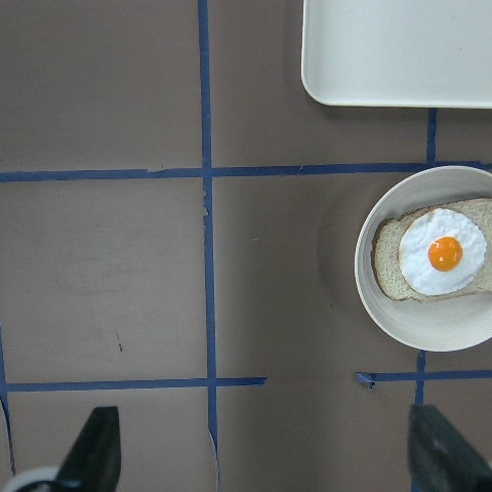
Q: Grasp planning: width of the egg slice?
A: Probably around 9.1 centimeters.
Q: the depth at the egg slice?
A: 49.5 centimeters or so.
